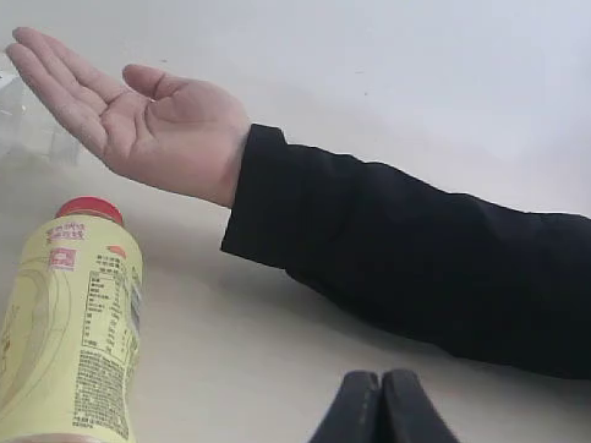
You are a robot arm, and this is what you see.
gripper lateral delta to the black sleeve at (472, 272): Right 2.6 inches.
the yellow bottle at (69, 344) side relative to gripper (left/right): Left.
end effector advance needed to reach the black sleeve at (472, 272): 10.0 inches.
tool tip to the yellow bottle at (69, 344) along axis: 5.4 inches.
